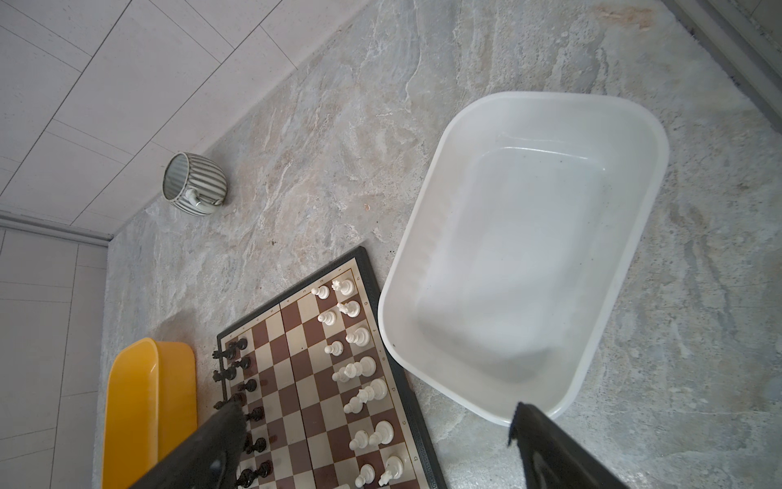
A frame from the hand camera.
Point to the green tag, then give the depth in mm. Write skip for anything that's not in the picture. skip
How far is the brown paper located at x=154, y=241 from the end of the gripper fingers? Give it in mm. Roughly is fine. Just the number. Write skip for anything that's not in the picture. skip
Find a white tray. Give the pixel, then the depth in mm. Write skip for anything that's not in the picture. x=528, y=254, 267 mm
